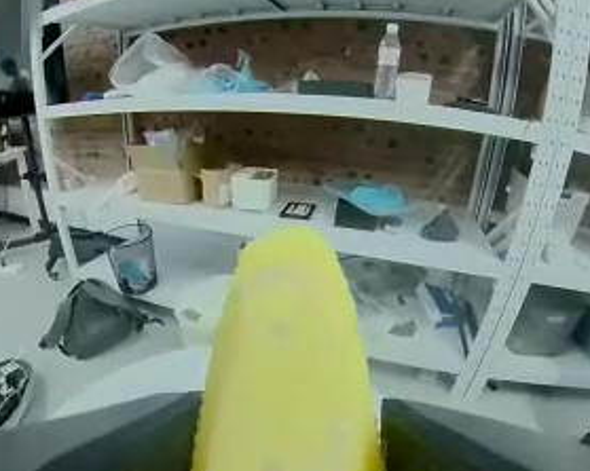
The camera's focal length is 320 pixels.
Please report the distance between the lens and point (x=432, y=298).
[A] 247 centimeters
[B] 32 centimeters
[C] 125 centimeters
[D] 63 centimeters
[C] 125 centimeters
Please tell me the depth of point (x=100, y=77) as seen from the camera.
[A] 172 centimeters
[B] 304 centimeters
[A] 172 centimeters
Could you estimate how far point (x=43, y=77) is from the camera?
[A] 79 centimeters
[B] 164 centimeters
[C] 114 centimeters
[C] 114 centimeters
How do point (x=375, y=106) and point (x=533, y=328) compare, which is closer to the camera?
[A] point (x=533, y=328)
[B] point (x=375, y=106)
[B] point (x=375, y=106)
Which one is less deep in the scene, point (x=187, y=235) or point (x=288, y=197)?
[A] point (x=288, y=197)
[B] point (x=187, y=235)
[A] point (x=288, y=197)
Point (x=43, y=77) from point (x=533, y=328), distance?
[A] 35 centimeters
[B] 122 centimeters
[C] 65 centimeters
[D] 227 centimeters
[D] 227 centimeters
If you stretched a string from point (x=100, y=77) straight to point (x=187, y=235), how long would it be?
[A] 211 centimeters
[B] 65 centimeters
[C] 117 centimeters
[C] 117 centimeters
